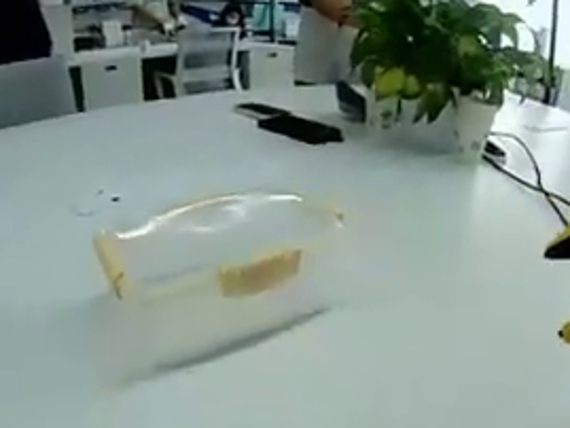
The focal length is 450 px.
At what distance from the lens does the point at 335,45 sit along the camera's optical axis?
162.0cm

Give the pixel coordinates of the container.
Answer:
(204, 268)

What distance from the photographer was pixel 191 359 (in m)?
0.30

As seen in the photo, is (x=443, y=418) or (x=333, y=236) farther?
(x=333, y=236)

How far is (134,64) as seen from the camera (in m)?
2.89

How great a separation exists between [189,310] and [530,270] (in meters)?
0.37

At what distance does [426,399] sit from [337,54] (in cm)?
155.0

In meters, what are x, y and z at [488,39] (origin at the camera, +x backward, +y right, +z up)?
(-0.650, 0.340, 0.293)

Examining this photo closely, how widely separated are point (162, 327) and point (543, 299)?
0.35 meters

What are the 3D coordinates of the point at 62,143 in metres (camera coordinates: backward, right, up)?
(-0.779, -0.423, 0.143)

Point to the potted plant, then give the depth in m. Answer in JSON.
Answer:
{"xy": [435, 45], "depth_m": 0.691}

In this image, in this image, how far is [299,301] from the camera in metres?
0.34

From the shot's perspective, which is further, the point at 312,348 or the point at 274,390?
the point at 312,348

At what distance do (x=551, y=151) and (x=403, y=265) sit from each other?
749 mm

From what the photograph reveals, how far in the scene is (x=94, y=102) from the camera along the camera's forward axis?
111.40 inches

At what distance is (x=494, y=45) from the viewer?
656 millimetres

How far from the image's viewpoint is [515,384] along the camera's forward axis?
28.4 cm

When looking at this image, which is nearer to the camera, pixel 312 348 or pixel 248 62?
pixel 312 348

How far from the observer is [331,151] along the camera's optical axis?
2.464 ft
